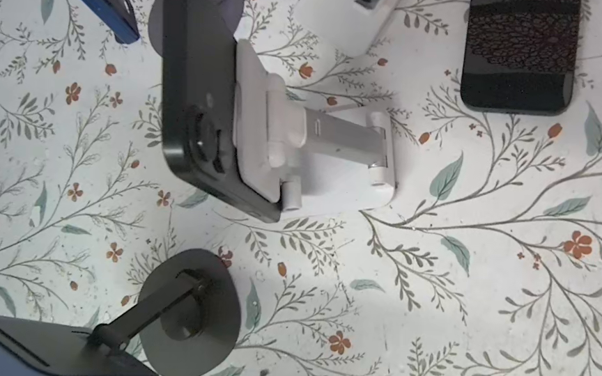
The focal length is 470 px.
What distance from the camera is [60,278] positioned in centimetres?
42.4

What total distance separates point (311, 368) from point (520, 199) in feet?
0.562

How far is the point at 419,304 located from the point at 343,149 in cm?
10.5

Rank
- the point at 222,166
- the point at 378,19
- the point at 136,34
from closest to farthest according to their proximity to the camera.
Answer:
the point at 222,166 → the point at 378,19 → the point at 136,34

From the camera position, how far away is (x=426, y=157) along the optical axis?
301 millimetres

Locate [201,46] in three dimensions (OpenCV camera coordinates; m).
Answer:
(-0.033, -0.048, 0.186)

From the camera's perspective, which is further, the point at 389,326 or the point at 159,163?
the point at 159,163

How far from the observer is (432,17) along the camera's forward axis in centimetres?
31.4

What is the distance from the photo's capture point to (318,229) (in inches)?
12.93

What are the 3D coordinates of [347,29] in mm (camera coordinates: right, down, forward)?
(36, -105, 336)

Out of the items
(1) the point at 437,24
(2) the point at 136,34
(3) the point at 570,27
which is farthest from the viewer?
(2) the point at 136,34

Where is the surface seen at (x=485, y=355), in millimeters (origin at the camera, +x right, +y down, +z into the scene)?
(112, 96, 264)

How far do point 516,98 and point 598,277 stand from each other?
114mm

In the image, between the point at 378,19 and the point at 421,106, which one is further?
the point at 378,19

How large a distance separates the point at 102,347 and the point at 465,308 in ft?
0.709

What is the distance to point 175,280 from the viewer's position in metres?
0.352

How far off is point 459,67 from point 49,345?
277mm

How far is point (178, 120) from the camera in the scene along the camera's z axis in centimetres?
16.8

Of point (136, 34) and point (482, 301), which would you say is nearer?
point (482, 301)

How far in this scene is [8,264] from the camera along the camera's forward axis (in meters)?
0.451

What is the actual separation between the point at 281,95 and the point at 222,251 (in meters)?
0.152

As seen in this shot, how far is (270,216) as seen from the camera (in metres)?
0.279

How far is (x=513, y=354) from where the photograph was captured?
0.257 metres
